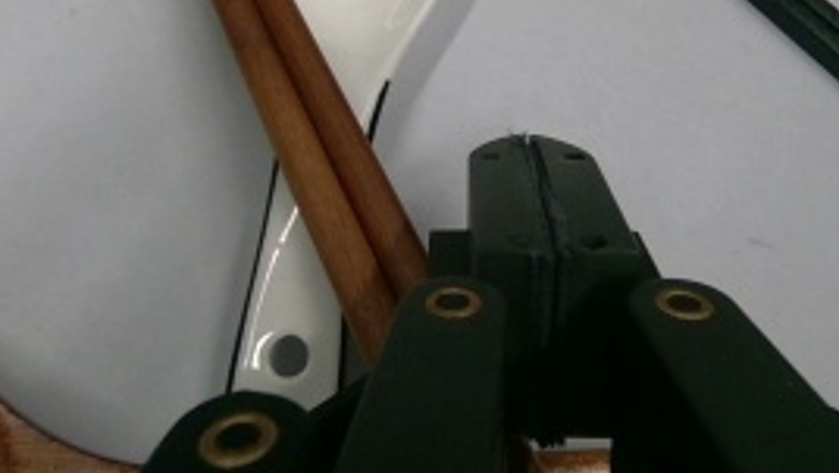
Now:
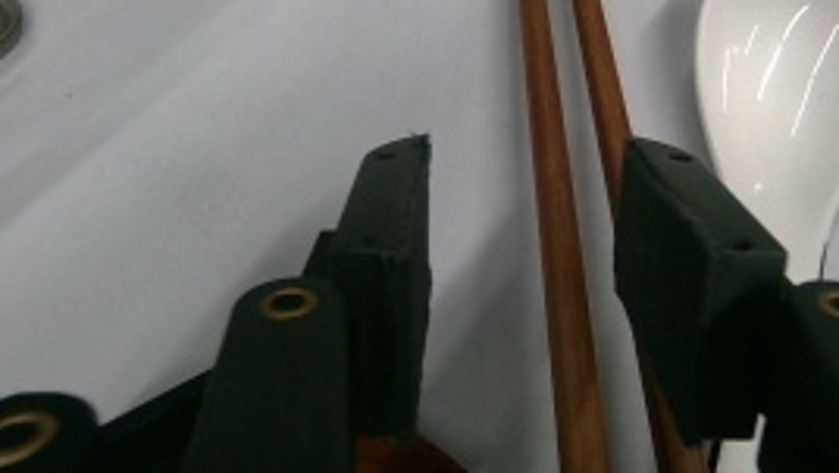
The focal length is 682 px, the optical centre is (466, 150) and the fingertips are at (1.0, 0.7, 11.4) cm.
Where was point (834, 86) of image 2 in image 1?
out of view
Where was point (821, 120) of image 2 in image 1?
out of view
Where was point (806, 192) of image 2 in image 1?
[373, 29]
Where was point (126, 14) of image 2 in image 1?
out of view
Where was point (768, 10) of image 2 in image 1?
out of view
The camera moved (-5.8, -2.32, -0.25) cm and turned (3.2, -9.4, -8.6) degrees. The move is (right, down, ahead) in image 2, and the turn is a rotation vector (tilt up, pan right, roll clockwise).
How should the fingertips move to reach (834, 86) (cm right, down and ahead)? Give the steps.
Match in image 1: out of view, so can't triangulate
Depth ≈ 13.9 cm
Right of the camera = (x - centre x) × depth / focal length = (834 - 466) × 13.9 / 682 = 7.5 cm
Down from the camera = (y - centre y) × depth / focal length = (86 - 150) × 13.9 / 682 = -1.3 cm
From the fingertips = (right, down, depth) - fingertips = (7.5, -1.3, 13.9) - (1.0, 0.7, 11.4) = (6.5, -2.0, 2.5) cm
Is that point where the fingertips would close? no
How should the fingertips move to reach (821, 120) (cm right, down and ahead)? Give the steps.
Match in image 1: out of view, so can't triangulate
Depth ≈ 13.6 cm
Right of the camera = (x - centre x) × depth / focal length = (821 - 466) × 13.6 / 682 = 7.1 cm
Down from the camera = (y - centre y) × depth / focal length = (120 - 150) × 13.6 / 682 = -0.6 cm
From the fingertips = (right, down, depth) - fingertips = (7.1, -0.6, 13.6) - (1.0, 0.7, 11.4) = (6.1, -1.3, 2.2) cm
Is that point where the fingertips would close? no
